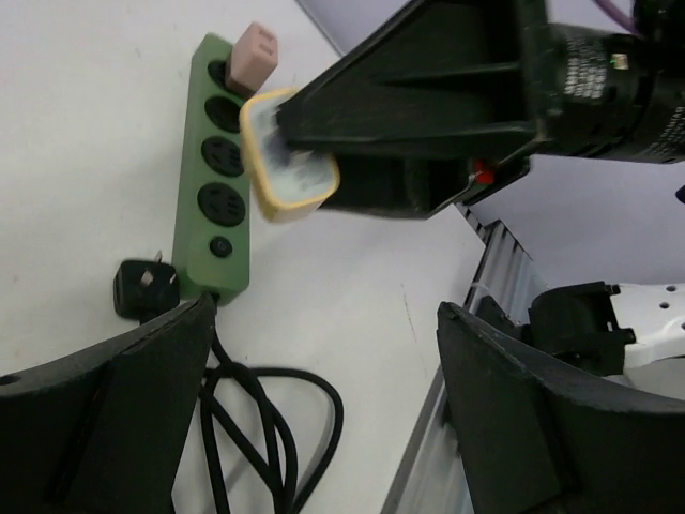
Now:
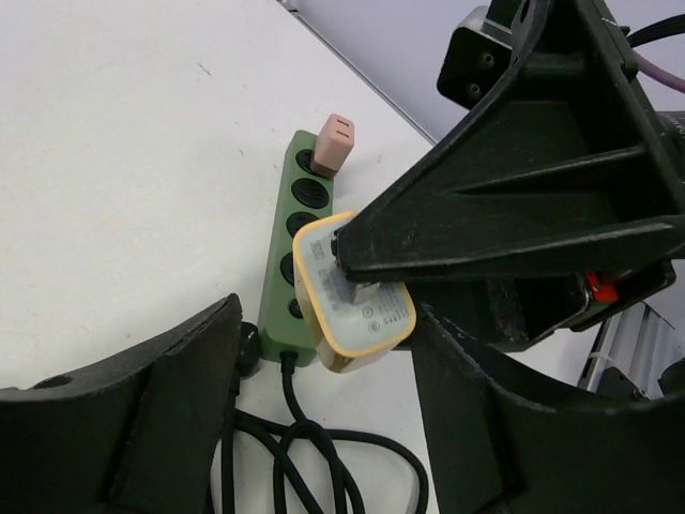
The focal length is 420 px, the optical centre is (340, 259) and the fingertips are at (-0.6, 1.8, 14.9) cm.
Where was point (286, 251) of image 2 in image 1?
[202, 182]
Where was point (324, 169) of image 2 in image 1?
[242, 89]
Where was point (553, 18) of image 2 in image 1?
out of view
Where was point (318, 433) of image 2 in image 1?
[245, 375]
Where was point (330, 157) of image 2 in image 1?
[249, 76]
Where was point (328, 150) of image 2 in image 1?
[247, 67]
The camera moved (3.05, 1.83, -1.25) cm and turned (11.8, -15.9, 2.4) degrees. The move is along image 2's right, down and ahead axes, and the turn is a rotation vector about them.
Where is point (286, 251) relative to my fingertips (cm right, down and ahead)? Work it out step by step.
Match in image 1: (202, 182)
Lens distortion: small
Corrected for the turn = (202, 182) rotated by (-11.8, 15.9, -2.4) degrees = (324, 275)
Shift in x = 324 - 286 = 38 px
Pixels from centre = 324 - 340 = -16 px
Depth = (focal length * move right - pixels from centre * move ahead) / shift = (420 * 3.05 - (-16) * (-1.25)) / 38 = (1281 - 20) / 38 = 1261 / 38 = 33.2 cm
Right of the camera = (x - centre x) * depth / focal length = (286 - 340) * 33.2 / 420 = -4.3 cm
Down from the camera = (y - centre y) * depth / focal length = (251 - 259) * 33.2 / 420 = -0.6 cm
From the fingertips = (right, down, depth) - fingertips = (-4.3, -0.6, 33.2) - (-0.6, 1.8, 14.9) = (-3.7, -2.4, 18.3) cm
Between the fingers? no
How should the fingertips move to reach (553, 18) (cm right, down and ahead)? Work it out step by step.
Match in image 1: out of view, so can't triangulate
Depth by eye: about 13.3 cm
Right of the camera = (x - centre x) * depth / focal length = (553 - 340) * 13.3 / 420 = 6.7 cm
Down from the camera = (y - centre y) * depth / focal length = (18 - 259) * 13.3 / 420 = -7.6 cm
From the fingertips = (right, down, depth) - fingertips = (6.7, -7.6, 13.3) - (-0.6, 1.8, 14.9) = (7.3, -9.4, -1.6) cm
Between the fingers? no
